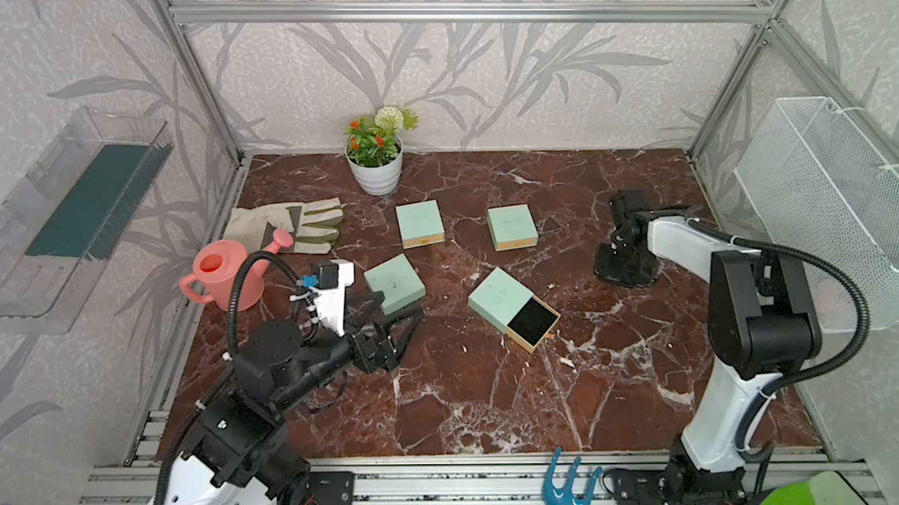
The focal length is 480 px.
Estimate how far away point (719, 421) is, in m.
0.59
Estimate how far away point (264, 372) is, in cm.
50.4
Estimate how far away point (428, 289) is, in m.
0.97
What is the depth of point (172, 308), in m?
1.00
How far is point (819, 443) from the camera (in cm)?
83.6
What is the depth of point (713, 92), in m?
1.15
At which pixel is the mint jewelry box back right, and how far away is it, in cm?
(513, 227), 105.5 cm
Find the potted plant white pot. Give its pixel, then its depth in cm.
(384, 179), 109.5 cm
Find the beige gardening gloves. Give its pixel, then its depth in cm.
(313, 225), 107.6 cm
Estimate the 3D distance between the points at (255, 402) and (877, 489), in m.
0.95
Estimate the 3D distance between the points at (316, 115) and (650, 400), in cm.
94.0
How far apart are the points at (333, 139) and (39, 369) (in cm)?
74.0
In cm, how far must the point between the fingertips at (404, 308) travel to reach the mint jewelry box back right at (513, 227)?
43.1
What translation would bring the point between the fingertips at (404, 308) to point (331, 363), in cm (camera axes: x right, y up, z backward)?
-8.2, -4.7, 9.0
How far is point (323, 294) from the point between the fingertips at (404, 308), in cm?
13.2
